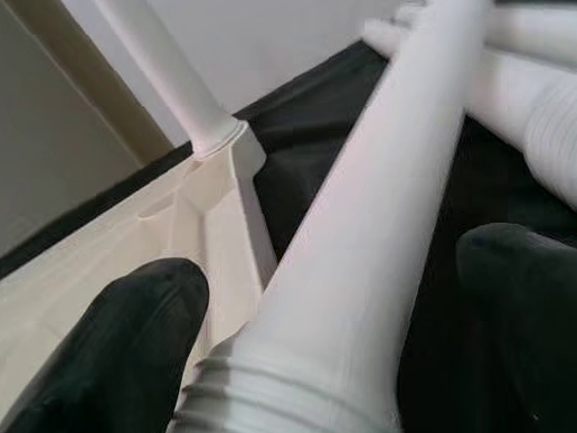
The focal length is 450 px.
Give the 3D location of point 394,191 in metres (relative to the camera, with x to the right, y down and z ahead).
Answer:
(0.029, -0.007, 0.125)

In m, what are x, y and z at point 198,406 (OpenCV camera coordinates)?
(-0.016, 0.033, 0.078)

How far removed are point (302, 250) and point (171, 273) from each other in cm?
3.7

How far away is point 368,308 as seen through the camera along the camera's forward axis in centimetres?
9.6

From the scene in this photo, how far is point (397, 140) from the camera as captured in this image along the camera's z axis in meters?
0.141

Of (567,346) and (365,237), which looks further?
(365,237)

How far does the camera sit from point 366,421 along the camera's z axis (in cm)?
7.5

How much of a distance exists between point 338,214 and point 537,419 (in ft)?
0.209

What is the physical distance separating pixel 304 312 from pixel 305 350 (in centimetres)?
1.0

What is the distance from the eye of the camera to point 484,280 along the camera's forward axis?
8.6cm

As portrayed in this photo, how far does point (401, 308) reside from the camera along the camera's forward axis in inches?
4.09

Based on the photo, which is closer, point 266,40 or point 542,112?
point 542,112

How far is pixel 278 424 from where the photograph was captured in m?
0.073

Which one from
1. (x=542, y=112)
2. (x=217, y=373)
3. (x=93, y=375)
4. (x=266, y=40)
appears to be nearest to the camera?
(x=93, y=375)

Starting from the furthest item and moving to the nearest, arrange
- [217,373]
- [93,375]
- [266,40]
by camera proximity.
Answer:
[266,40] → [217,373] → [93,375]

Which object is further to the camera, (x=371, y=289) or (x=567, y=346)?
(x=371, y=289)

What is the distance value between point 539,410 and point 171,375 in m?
0.060

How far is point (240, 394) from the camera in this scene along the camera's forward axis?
76 millimetres

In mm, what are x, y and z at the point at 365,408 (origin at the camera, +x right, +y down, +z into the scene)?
(13, 33, 77)

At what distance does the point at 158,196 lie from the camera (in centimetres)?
32.1

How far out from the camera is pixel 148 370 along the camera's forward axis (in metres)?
0.070
